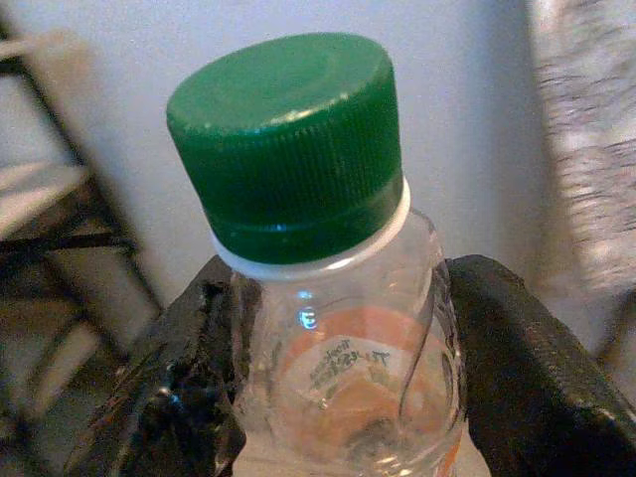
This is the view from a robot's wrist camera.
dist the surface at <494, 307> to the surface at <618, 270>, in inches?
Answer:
Approx. 14.5 inches.
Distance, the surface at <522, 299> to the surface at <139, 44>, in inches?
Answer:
Approx. 26.6 inches.
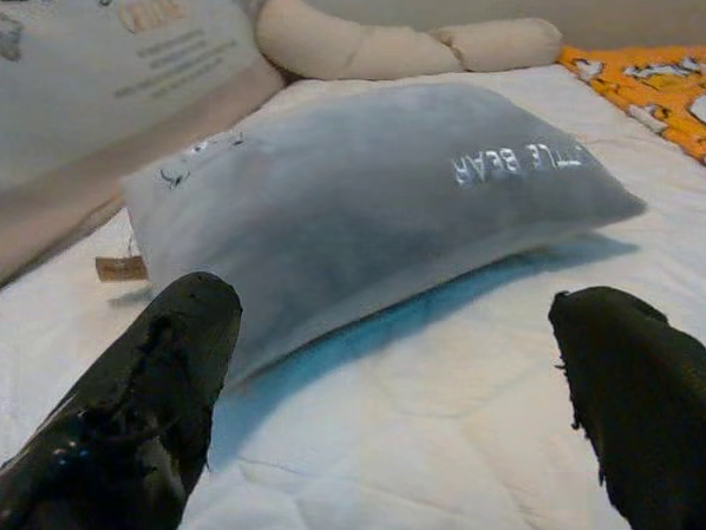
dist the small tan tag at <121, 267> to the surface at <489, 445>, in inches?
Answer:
Approx. 12.9 inches.
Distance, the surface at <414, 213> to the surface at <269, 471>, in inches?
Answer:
Approx. 7.7 inches.
